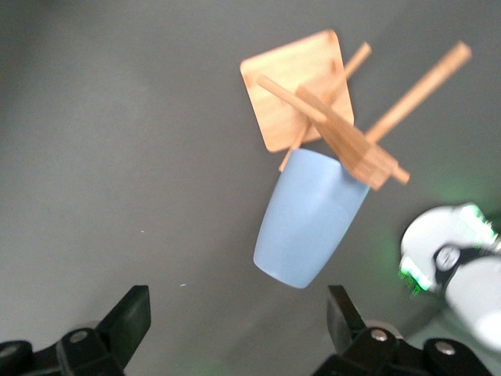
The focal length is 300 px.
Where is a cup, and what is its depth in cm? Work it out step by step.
Location: (317, 199)
Edges: (273, 276), (336, 160)
Apparent span = sqrt((336 - 273)^2 + (276 - 160)^2) = 132 px
True span: about 10.6 cm
Distance from the camera = focal length * true span / apparent span = 300 * 10.6 / 132 = 24.1 cm
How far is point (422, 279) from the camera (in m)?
0.57
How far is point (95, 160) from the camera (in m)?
0.56
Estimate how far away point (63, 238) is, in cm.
63.3
